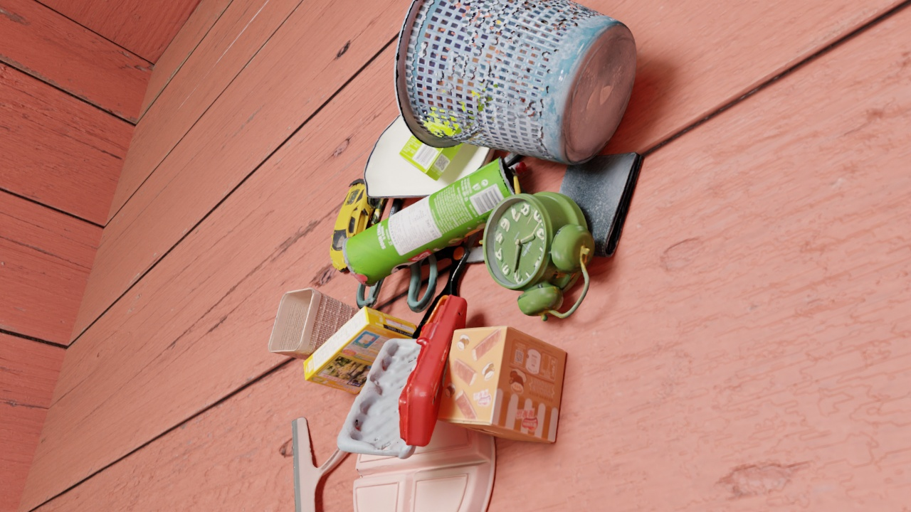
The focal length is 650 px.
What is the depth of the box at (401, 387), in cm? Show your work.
Endpoints: (450, 295), (376, 455)
Physical span ~ 19.1 cm
Span in pixels = sqrt((450 - 376)**2 + (455 - 295)**2) = 176 px
Distance from the camera = focal length * physical span / span in pixels = 650 * 19.1 / 176 = 70.5 cm
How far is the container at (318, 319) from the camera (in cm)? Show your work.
Endpoints: (314, 288), (283, 355)
Physical span ~ 10.4 cm
Span in pixels = sqrt((314 - 283)**2 + (355 - 288)**2) = 74 px
Distance from the camera = focal length * physical span / span in pixels = 650 * 10.4 / 74 = 91.4 cm
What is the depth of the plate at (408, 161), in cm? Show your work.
Endpoints: (368, 156), (492, 156)
Physical span ~ 17.9 cm
Span in pixels = 492 - 368 = 124 px
Distance from the camera = focal length * physical span / span in pixels = 650 * 17.9 / 124 = 93.8 cm
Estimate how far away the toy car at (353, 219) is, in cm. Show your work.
Endpoints: (365, 184), (332, 265)
Physical span ~ 14.1 cm
Span in pixels = sqrt((365 - 332)**2 + (265 - 184)**2) = 87 px
Distance from the camera = focal length * physical span / span in pixels = 650 * 14.1 / 87 = 105.3 cm
